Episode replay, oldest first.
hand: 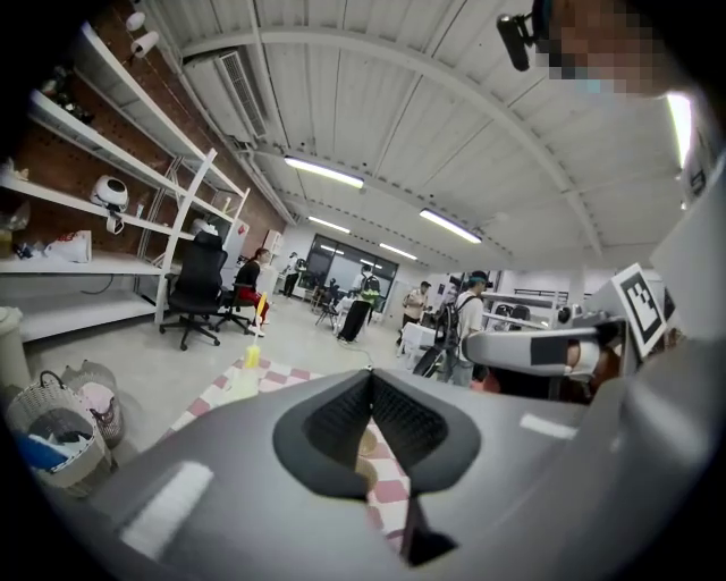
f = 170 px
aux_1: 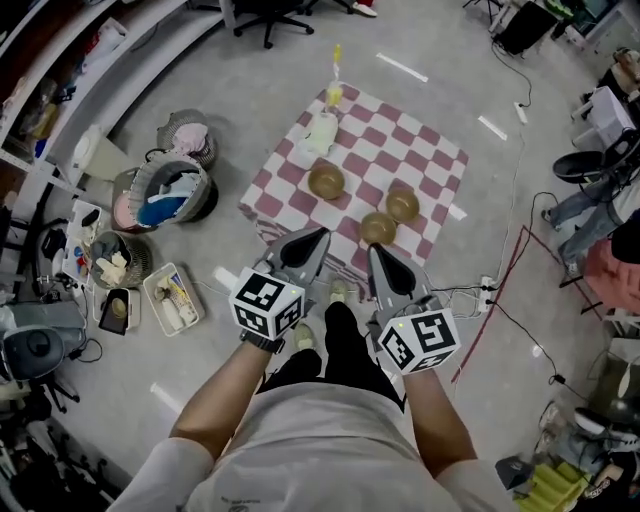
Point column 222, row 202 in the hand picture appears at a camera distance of 6.8 ft.
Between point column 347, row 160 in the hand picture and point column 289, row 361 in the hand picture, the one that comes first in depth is point column 289, row 361 in the hand picture.
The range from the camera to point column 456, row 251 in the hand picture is 13.9 ft.
